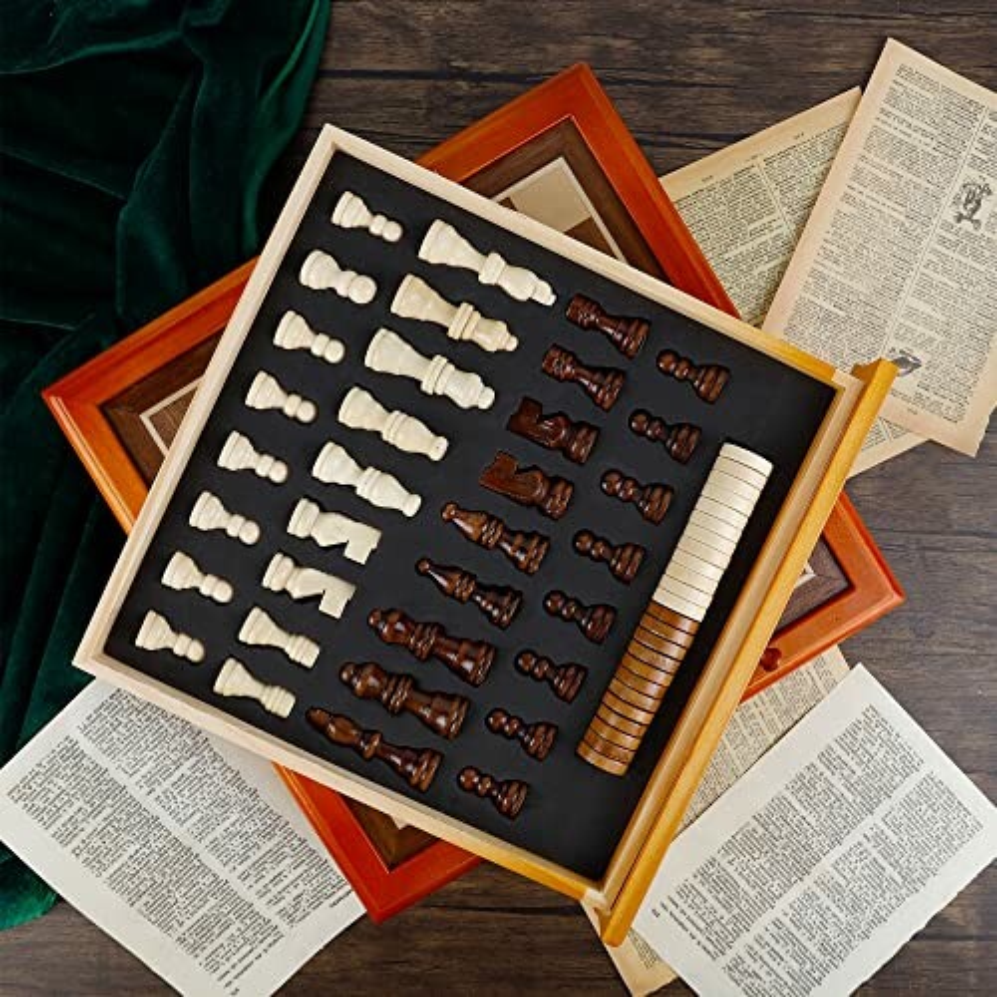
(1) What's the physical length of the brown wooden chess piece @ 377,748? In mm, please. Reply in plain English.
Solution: About 75 millimetres, I think.
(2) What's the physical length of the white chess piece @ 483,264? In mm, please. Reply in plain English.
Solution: About 76 millimetres, I think.
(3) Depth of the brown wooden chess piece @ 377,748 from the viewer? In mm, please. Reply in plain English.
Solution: I'd estimate 970 millimetres.
